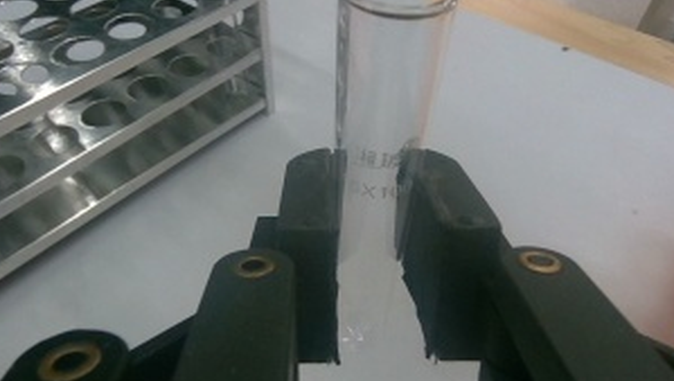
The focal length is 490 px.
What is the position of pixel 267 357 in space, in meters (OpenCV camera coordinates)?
(-0.008, 0.019, 0.055)

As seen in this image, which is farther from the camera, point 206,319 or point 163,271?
point 163,271

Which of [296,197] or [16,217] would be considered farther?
[16,217]

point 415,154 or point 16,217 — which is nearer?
point 415,154

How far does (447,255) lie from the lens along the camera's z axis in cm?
7.7

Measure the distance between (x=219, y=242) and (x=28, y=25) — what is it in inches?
4.60

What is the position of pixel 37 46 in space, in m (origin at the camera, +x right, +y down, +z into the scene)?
(-0.115, -0.055, 0.187)

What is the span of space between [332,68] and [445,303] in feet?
0.819

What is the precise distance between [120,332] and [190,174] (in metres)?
0.086

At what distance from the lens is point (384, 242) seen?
0.299ft

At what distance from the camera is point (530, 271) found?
7.1cm

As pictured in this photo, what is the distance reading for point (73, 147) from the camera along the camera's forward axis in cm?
19.5

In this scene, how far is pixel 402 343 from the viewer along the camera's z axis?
0.618ft

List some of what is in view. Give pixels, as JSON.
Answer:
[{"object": "glass tube", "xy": [386, 95]}]

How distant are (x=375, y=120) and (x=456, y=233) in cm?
2.1

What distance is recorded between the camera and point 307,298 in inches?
3.10

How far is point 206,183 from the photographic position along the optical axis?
0.790ft

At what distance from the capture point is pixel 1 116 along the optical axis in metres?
0.161
